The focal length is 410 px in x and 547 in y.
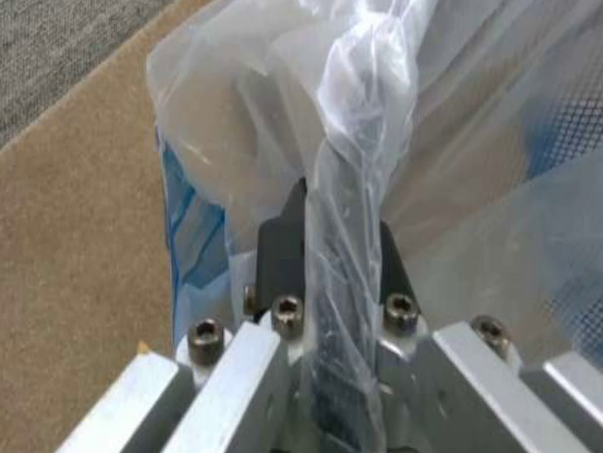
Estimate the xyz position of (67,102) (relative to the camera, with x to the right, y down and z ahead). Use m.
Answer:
(-0.259, -0.103, 0.437)

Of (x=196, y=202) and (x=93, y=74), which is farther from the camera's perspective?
(x=93, y=74)

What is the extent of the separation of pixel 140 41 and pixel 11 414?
1.117 feet

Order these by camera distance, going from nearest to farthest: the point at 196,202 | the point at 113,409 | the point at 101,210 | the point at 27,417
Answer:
the point at 113,409 → the point at 196,202 → the point at 27,417 → the point at 101,210

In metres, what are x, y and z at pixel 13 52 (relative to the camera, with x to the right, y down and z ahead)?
(-0.319, -0.144, 0.431)

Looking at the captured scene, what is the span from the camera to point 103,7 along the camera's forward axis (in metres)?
0.497

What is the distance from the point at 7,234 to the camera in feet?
1.221

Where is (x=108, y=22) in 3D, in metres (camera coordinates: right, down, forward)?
(-0.239, -0.191, 0.493)

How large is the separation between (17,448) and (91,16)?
1.208ft

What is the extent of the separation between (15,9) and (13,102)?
97 mm

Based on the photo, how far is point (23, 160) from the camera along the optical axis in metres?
0.399

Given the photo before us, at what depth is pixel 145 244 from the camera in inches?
16.66

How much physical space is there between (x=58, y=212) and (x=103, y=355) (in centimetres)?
11.9

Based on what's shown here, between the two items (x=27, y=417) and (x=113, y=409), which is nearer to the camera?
(x=113, y=409)

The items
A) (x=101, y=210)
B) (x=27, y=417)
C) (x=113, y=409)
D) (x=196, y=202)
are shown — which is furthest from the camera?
(x=101, y=210)

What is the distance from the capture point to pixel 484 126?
211 millimetres

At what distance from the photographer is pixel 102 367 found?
37.0 centimetres

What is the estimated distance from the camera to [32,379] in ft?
1.133

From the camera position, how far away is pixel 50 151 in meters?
0.413

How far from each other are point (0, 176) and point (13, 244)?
2.25 inches

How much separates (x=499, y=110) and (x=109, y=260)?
1.172ft

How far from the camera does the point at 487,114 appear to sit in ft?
0.681
